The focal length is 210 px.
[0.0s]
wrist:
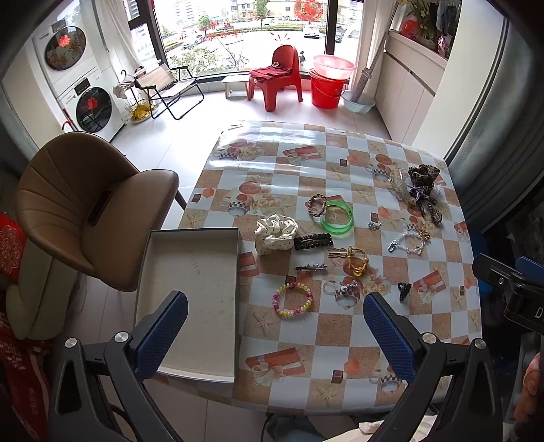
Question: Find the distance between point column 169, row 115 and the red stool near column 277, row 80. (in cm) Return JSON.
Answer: {"answer_cm": 113.9}

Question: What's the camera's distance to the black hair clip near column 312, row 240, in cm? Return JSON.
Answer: {"answer_cm": 42.2}

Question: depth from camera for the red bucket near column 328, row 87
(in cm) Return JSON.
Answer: {"answer_cm": 139.1}

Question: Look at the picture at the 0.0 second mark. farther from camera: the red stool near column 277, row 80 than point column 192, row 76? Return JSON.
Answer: {"answer": false}

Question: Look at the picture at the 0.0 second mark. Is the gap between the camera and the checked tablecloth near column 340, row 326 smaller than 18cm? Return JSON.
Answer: {"answer": false}

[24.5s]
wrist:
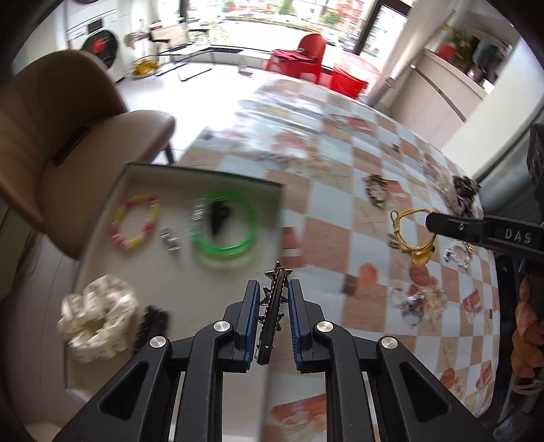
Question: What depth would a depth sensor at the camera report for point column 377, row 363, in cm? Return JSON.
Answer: {"answer_cm": 5.9}

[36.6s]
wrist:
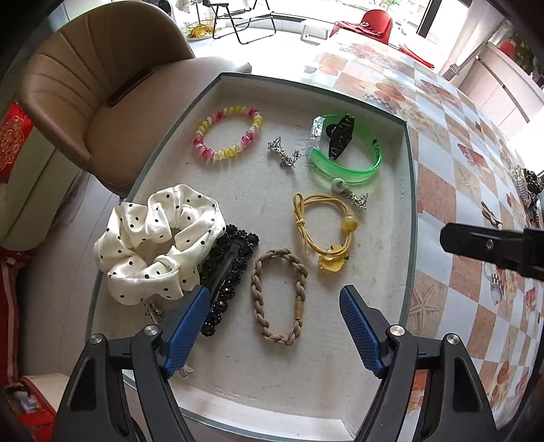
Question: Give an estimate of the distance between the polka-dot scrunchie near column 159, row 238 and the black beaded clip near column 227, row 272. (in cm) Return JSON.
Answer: {"answer_cm": 5.1}

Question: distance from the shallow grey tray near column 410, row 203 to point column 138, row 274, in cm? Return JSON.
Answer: {"answer_cm": 19.4}

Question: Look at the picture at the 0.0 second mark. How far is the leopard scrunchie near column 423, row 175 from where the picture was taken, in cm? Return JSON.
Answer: {"answer_cm": 45.8}

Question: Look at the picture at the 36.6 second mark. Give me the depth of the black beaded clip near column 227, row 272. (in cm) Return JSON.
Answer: {"answer_cm": 13.8}

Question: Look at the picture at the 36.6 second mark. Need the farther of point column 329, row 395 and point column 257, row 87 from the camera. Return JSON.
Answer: {"answer": "point column 257, row 87"}

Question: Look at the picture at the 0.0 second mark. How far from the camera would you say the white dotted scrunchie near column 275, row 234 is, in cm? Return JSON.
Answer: {"answer_cm": 40.9}

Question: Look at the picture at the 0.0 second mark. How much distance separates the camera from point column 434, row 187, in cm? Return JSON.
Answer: {"answer_cm": 47.3}

